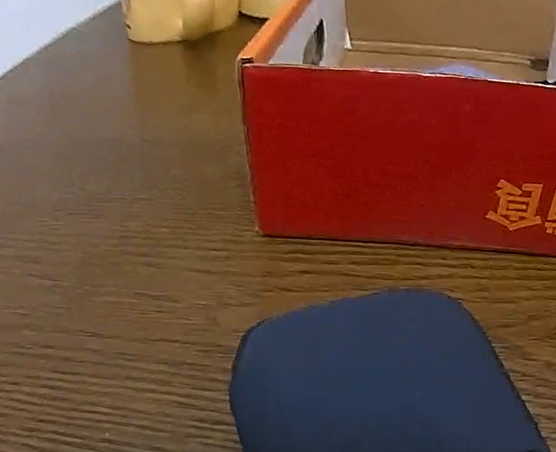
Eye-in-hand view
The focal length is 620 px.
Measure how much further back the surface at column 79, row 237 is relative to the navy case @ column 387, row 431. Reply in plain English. Relative to the camera, the surface at column 79, row 237 is deeper than the navy case @ column 387, row 431 by 0.128 m.
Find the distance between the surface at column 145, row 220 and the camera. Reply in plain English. The surface at column 145, row 220 appears at a camera distance of 0.269 m.
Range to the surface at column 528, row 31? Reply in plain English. The z-distance from the camera to the surface at column 528, row 31 is 0.385 m.
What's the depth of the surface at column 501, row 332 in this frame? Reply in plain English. The camera is separated from the surface at column 501, row 332 by 0.194 m.
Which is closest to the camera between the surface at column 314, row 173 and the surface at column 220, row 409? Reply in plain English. Depth-wise, of the surface at column 314, row 173 and the surface at column 220, row 409, the nearer is the surface at column 220, row 409.
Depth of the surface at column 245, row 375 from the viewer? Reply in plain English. The photo places the surface at column 245, row 375 at a depth of 0.158 m.
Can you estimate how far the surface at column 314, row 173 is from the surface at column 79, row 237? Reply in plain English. The straight-line distance between the surface at column 79, row 237 and the surface at column 314, row 173 is 0.111 m.
